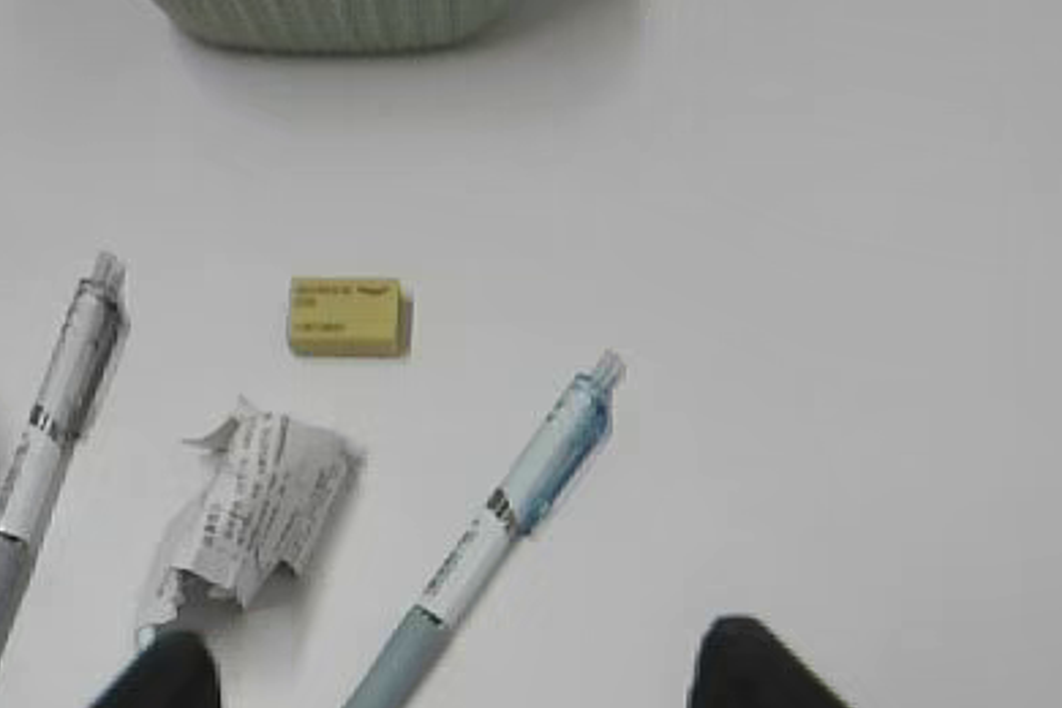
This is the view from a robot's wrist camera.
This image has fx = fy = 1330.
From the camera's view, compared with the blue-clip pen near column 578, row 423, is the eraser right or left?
left

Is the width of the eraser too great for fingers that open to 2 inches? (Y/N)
N

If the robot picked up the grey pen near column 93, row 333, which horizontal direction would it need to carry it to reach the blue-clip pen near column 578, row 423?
right

